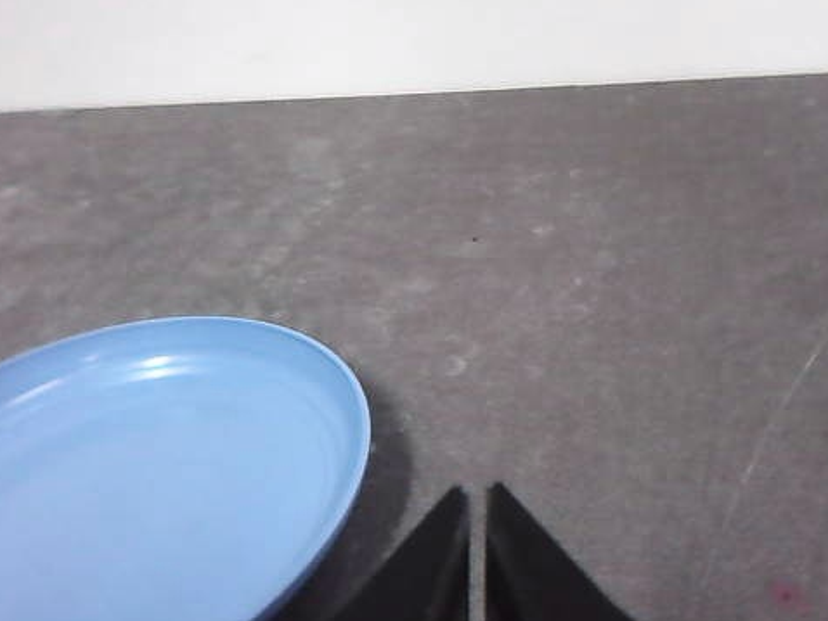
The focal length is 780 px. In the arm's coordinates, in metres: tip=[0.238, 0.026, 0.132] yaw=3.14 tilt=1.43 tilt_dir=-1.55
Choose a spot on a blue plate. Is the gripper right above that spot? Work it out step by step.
Blue plate: at (113, 507)
Where the gripper would land: below the picture
Error right in the picture ≈ -0.151 m
Error up in the picture ≈ 0.130 m
Picture right, in the arm's axes = (cos(yaw), sin(yaw)) = (cos(3.14), sin(3.14)) = (-1.000, 0.002)
Picture up, in the arm's axes = (-sin(yaw), cos(yaw)) = (-0.002, -1.000)
Move = error right × picture right + error up × picture up = -0.151 × (-1.000, 0.002) + 0.130 × (-0.002, -1.000) = (0.151, -0.130) m
Goal = tip + move = (0.238, 0.026) + (0.151, -0.130) = (0.389, -0.104) m
Length of the move = √(0.151² + (-0.130)²) = 0.199 m
Lined up (within 0.02 m)? 0.199 ≥ 0.02, so no
